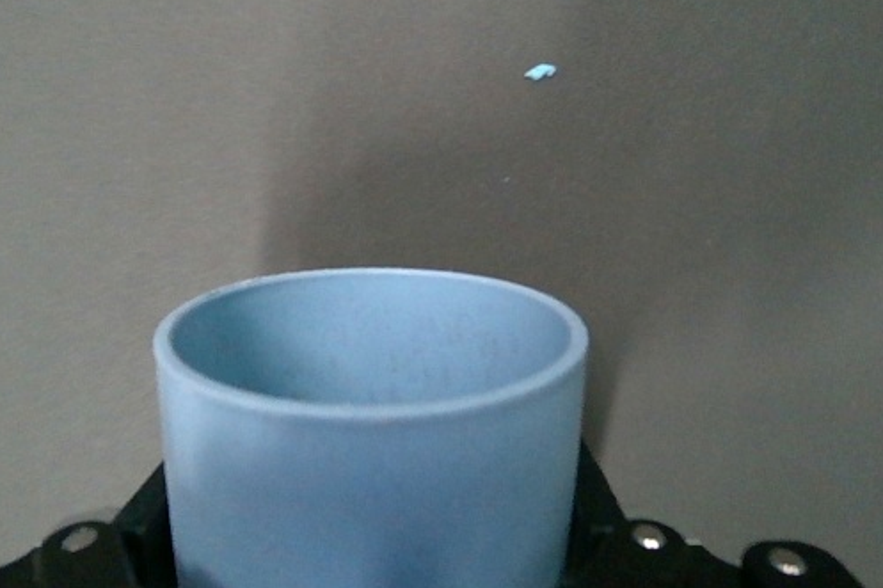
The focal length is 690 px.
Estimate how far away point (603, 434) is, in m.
0.195
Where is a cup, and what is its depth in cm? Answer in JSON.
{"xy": [372, 425], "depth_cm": 9.0}
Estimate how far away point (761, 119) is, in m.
0.181
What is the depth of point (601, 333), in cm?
19.1
